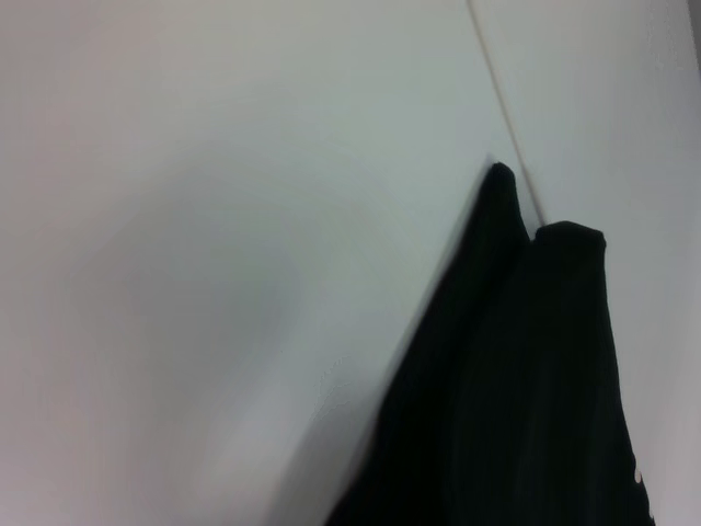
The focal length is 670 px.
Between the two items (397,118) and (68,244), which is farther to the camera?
(397,118)

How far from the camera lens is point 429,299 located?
0.249 m

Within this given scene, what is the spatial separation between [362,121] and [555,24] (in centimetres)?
21.6

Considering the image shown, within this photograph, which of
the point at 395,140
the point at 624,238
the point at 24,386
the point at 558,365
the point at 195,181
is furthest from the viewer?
the point at 624,238

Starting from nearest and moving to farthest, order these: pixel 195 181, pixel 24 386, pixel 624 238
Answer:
pixel 24 386, pixel 195 181, pixel 624 238

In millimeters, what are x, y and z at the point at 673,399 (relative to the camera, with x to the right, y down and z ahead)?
(284, 114, 580)

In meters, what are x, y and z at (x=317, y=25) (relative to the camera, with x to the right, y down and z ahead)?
(-0.008, -0.073, 0.203)

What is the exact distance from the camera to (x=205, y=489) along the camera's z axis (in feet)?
0.515

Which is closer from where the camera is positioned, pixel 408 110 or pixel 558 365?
pixel 408 110

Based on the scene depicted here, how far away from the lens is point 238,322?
169 mm

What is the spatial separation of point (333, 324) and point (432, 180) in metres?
0.084

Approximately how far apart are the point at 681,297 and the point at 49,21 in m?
0.631

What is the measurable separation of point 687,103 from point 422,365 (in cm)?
62.4

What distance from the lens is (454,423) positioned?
0.753 feet

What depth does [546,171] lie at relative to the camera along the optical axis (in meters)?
0.355

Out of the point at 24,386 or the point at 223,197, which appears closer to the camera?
the point at 24,386

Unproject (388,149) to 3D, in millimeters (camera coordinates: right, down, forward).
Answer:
(16, -41, 232)

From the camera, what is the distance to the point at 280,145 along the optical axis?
186 millimetres

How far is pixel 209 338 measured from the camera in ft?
0.527

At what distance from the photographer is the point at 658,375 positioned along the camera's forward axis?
54.0cm

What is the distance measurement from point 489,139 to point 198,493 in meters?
0.207

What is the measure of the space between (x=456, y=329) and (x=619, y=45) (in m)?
0.347

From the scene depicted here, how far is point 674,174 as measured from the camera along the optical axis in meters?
0.637
